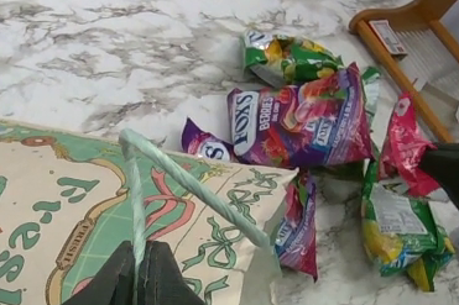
the purple packet at x=311, y=124 camera range (centimeters): 47.4
object width the purple packet at x=311, y=124 (centimeters): 13.0
distance from camera to the bright green snack packet at x=282, y=61 (centimeters): 56.9
the purple packet at x=311, y=124 distance from the bright green snack packet at x=282, y=61 (centimeters): 12.9
